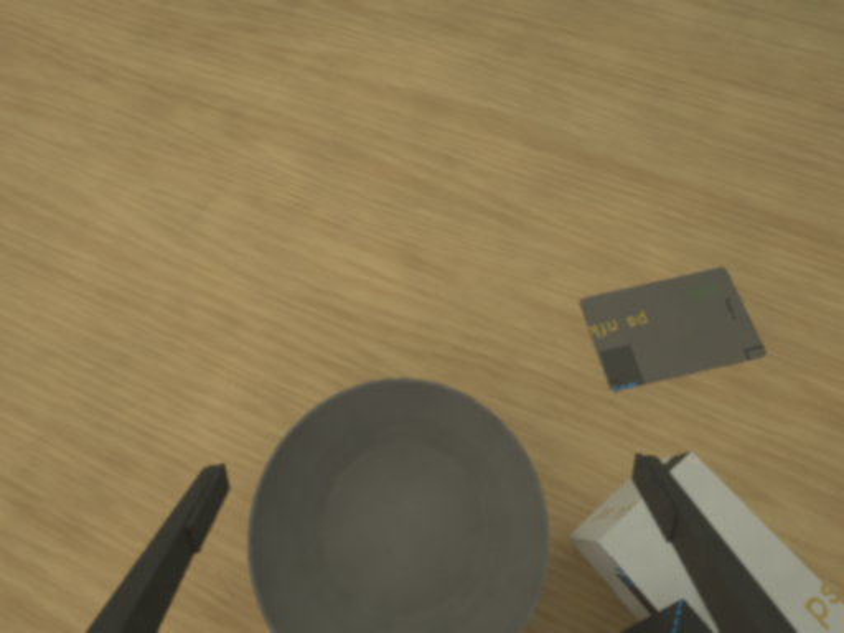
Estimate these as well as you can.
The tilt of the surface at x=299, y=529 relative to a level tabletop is 49 degrees.
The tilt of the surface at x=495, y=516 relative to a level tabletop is 47 degrees.
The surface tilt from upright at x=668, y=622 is 1 degree.
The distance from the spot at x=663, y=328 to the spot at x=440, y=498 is 0.149 m.
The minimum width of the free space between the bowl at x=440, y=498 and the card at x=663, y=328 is 0.073 m.
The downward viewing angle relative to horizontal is 69 degrees.
